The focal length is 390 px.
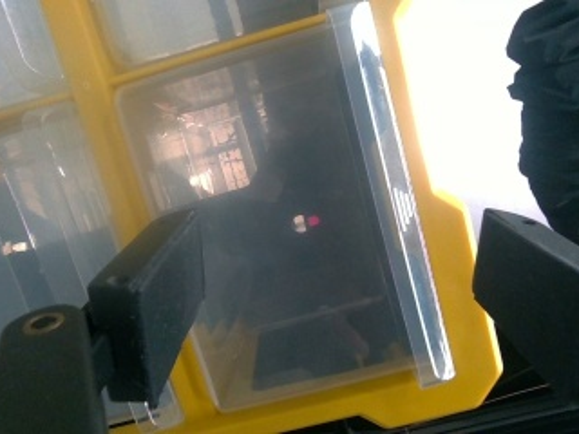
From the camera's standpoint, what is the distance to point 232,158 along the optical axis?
128mm

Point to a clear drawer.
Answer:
[283,208]

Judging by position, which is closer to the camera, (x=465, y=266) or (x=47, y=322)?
(x=47, y=322)

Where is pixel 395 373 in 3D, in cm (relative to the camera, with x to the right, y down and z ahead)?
(3.6, 5.3, 13.2)

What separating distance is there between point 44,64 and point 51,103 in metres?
0.013

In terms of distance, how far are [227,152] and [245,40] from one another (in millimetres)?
35

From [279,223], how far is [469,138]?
1705mm

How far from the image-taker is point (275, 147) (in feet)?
0.414

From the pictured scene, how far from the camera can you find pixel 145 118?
5.07 inches

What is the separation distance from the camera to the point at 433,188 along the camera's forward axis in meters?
0.119

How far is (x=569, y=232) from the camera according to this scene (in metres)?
1.359

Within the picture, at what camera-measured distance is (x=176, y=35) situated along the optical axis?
12.7cm

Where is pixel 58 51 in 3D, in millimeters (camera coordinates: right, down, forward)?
(-74, -53, 127)

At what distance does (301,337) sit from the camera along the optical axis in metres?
0.135

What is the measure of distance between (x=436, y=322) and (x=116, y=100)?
0.408 feet

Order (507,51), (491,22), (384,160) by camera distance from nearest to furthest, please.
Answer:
1. (384,160)
2. (507,51)
3. (491,22)

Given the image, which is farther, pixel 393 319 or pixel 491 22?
pixel 491 22

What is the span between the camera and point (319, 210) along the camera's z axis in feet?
0.419
